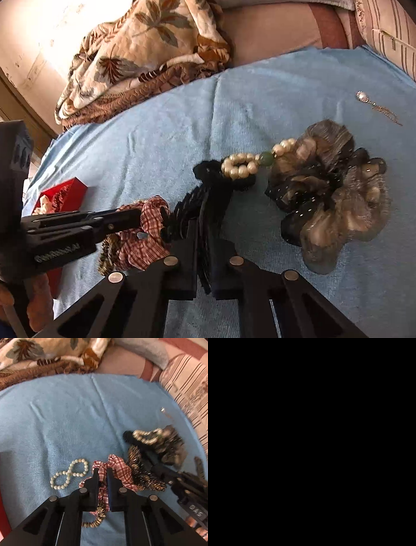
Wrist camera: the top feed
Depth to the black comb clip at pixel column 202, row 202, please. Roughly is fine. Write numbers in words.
Fourteen centimetres.
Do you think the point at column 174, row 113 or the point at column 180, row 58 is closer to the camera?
The point at column 174, row 113.
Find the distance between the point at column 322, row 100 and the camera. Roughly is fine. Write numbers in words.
Twenty centimetres.
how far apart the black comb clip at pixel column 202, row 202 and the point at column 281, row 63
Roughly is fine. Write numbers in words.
Thirty-five centimetres.
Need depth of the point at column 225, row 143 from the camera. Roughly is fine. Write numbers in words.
Twenty-two centimetres.
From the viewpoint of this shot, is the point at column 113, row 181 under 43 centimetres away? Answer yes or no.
Yes.
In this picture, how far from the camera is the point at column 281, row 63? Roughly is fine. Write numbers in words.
Thirty-one centimetres.
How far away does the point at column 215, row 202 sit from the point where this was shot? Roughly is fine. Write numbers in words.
Fifteen centimetres.
